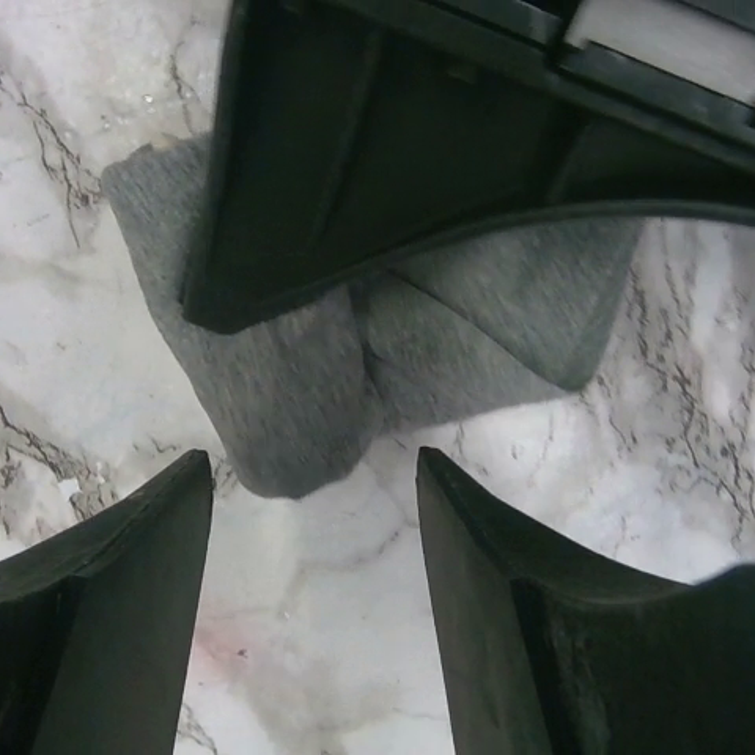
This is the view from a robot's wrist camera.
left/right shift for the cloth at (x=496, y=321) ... right: 5cm
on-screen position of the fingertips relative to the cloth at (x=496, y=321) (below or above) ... below
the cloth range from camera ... 17cm
